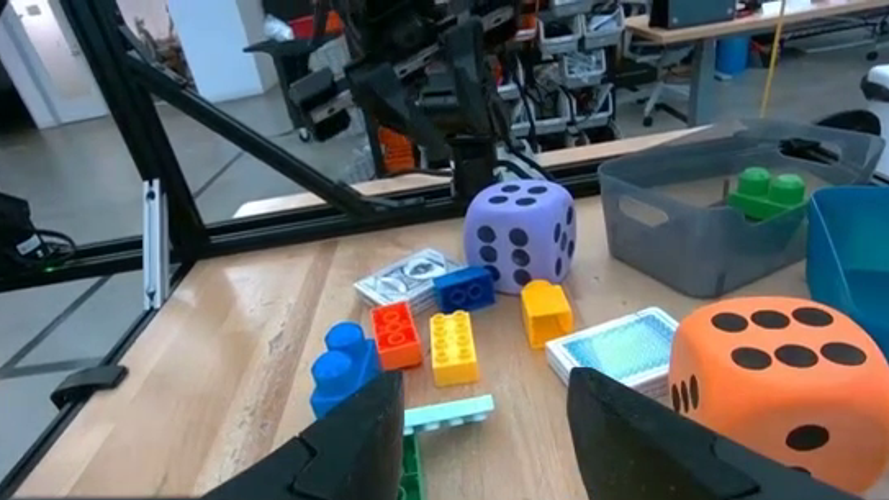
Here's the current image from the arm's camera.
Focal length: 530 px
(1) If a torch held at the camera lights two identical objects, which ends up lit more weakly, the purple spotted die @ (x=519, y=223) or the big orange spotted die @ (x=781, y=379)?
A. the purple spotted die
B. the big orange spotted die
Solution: A.
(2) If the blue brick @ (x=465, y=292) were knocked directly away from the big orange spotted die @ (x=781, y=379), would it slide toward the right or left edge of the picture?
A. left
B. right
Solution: A.
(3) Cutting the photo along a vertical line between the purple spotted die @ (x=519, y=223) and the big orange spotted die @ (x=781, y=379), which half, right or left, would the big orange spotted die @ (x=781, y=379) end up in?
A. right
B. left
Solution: A.
